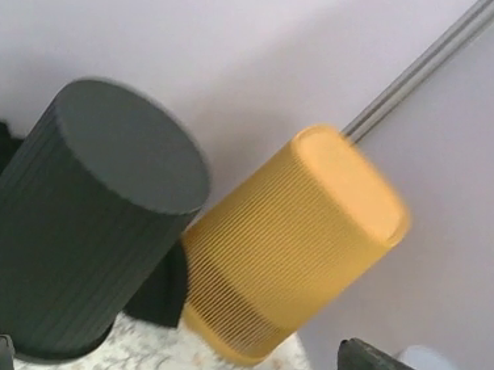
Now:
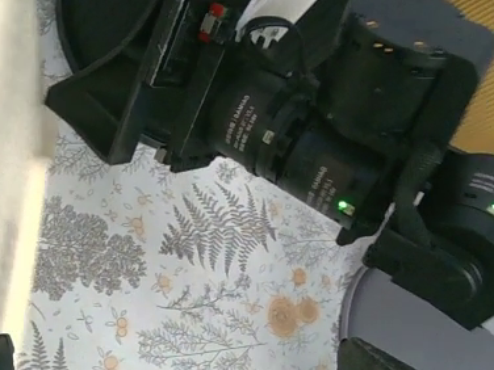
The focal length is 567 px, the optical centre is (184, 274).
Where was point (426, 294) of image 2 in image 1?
moved
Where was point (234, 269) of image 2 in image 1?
out of view
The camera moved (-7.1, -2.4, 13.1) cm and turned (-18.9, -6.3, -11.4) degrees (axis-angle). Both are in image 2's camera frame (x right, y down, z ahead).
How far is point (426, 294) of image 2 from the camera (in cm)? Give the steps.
In image 1: it moved, so can't triangulate
Depth by eye: about 28.9 cm
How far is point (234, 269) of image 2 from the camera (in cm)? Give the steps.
In image 1: out of view, so can't triangulate
Depth by eye: about 58.7 cm
